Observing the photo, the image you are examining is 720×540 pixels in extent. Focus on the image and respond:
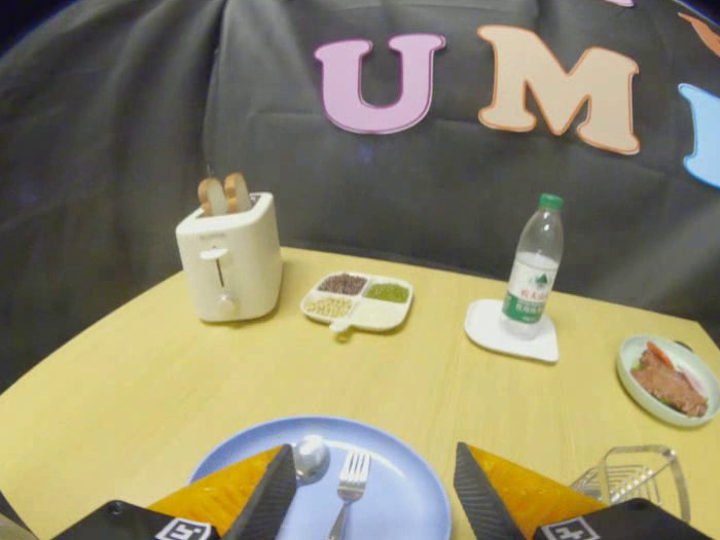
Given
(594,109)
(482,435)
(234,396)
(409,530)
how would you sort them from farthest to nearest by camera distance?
(594,109) → (234,396) → (482,435) → (409,530)

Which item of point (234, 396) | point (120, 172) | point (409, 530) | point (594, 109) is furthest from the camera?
point (120, 172)

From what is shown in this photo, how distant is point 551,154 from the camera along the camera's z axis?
52.8cm

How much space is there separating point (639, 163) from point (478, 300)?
46.7 centimetres

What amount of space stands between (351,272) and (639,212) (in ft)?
1.94

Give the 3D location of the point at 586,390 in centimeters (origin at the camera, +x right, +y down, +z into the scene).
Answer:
(28.4, 16.2, 32.5)

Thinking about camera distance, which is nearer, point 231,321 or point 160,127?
point 231,321

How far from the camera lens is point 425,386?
0.35 metres

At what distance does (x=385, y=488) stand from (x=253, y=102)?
0.87m

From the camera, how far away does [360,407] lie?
1.074 feet

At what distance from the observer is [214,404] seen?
0.33m

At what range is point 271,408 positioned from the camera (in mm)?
323

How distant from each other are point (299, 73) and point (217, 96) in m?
0.25

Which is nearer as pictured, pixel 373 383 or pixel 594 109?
pixel 373 383

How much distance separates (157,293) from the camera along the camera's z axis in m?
0.57

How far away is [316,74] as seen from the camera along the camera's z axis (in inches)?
24.35

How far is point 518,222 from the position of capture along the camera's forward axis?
2.008 ft

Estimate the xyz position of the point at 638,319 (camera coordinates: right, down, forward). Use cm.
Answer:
(53.1, 8.4, 47.8)

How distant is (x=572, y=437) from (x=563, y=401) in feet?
0.20

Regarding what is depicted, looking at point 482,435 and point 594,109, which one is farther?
point 594,109

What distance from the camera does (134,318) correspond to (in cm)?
49.1

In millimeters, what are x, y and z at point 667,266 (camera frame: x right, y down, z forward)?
(639, -43, 490)

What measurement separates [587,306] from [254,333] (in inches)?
22.79
